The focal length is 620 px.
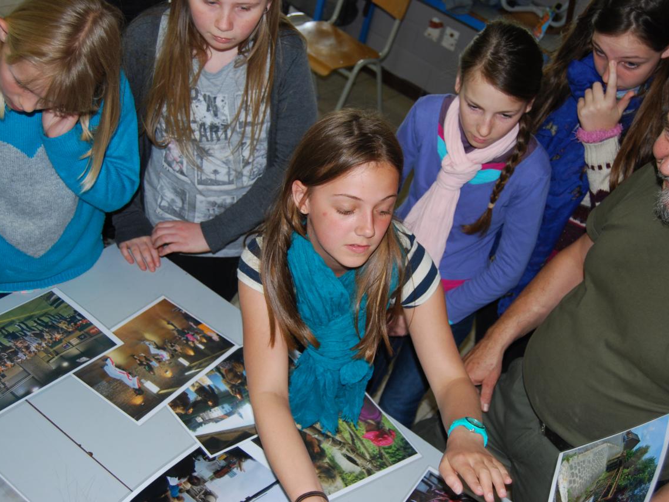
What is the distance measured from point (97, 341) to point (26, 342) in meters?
0.16

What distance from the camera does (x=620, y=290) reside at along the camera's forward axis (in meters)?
1.46

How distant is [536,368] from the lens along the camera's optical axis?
1650mm

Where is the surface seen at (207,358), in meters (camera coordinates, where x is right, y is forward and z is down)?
(-0.32, 1.57, 0.27)

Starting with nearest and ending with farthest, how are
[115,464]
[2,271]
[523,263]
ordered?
[115,464] → [2,271] → [523,263]

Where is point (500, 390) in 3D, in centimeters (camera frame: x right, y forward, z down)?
(49, 183, 41)

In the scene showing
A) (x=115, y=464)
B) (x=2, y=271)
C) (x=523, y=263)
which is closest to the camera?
(x=115, y=464)

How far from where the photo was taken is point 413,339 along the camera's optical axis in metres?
1.53

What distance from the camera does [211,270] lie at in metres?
1.98

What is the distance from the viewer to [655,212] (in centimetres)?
144

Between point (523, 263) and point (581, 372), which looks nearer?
point (581, 372)

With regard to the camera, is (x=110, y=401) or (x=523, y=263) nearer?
(x=110, y=401)

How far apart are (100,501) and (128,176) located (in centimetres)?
80

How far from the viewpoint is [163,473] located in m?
1.32

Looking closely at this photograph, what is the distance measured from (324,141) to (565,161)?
0.87m

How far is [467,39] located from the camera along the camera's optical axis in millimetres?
4396

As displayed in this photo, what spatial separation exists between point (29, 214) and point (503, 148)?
49.9 inches

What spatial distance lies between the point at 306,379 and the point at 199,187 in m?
0.67

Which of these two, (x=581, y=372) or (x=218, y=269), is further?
(x=218, y=269)

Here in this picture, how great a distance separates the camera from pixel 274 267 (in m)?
1.42

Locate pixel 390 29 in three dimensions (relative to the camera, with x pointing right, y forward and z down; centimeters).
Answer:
(44, 484, -174)

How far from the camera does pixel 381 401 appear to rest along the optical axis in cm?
218

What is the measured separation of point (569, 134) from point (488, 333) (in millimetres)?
647
